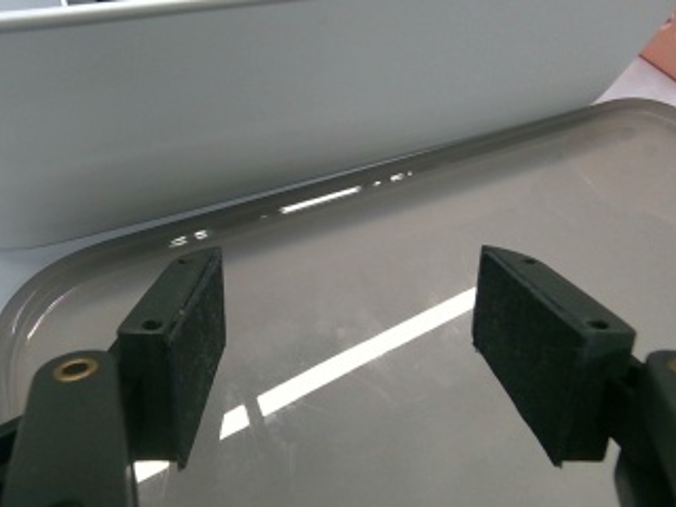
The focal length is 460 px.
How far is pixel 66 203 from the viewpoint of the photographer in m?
0.124

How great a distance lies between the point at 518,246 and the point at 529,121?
0.243 feet

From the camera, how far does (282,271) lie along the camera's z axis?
0.496 feet

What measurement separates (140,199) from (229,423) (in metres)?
0.072

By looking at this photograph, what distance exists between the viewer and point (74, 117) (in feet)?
0.336

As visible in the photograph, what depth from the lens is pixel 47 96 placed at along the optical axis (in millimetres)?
95

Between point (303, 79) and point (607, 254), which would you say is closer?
point (303, 79)

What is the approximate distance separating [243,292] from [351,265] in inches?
1.49

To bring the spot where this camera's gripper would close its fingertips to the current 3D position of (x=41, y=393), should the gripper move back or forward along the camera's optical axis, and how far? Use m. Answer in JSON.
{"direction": "back", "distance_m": 0.061}

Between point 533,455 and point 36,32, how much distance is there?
0.156 m

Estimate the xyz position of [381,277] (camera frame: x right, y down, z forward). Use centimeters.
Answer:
(1.4, 0.8, 15.7)

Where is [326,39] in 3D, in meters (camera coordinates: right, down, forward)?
(-0.003, -0.056, 0.120)

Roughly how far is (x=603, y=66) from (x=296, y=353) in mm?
185

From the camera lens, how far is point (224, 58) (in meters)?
0.110

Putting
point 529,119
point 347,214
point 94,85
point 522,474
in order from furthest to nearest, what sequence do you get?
point 529,119, point 347,214, point 522,474, point 94,85

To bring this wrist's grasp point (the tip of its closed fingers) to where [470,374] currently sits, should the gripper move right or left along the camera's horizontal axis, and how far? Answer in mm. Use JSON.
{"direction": "right", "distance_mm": 39}

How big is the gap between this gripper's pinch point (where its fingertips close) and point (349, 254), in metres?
0.047

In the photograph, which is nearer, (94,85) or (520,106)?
(94,85)

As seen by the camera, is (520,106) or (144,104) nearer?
(144,104)

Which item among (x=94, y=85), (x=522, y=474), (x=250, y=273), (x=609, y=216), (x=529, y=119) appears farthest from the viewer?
(x=529, y=119)

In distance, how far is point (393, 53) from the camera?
0.138 meters

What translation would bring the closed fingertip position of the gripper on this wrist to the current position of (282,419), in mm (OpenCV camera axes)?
(-16, 37, 10)

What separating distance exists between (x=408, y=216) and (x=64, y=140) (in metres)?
0.116

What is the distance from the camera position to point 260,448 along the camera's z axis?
118 mm

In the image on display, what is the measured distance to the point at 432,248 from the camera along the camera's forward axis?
0.168 meters

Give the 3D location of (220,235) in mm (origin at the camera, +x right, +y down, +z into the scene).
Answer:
(-40, -6, 154)

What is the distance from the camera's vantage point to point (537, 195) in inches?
7.64
